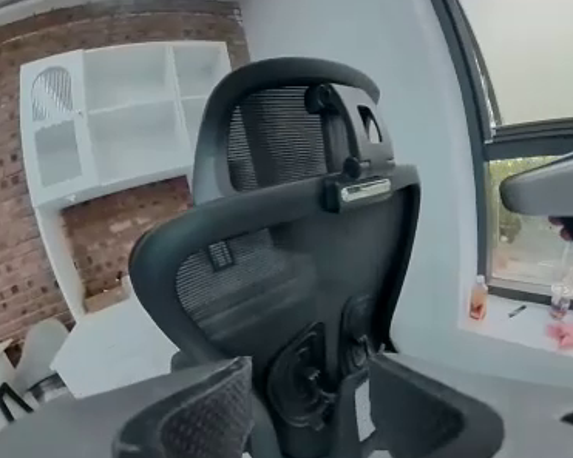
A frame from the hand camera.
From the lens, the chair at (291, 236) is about 29.6 cm away.
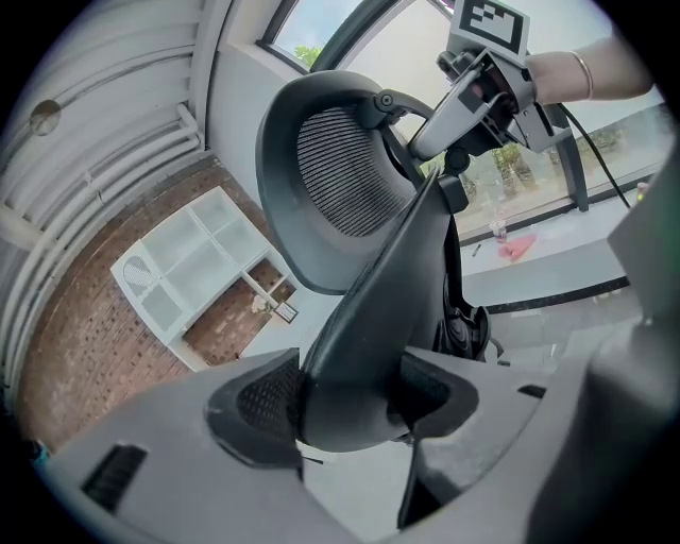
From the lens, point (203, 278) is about 96.0 cm away.
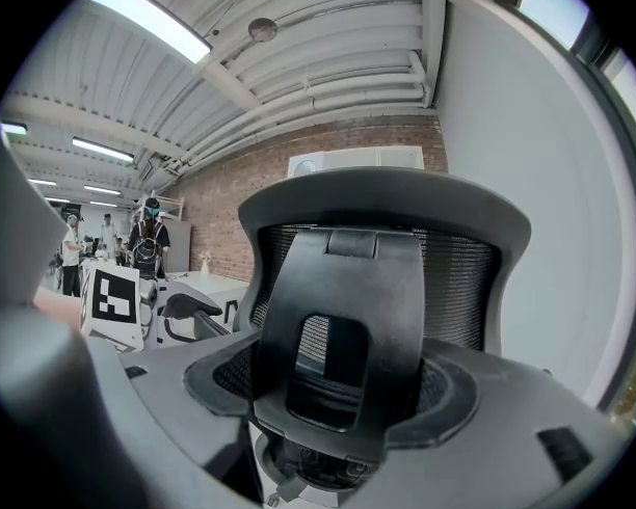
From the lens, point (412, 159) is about 91.7 cm away.
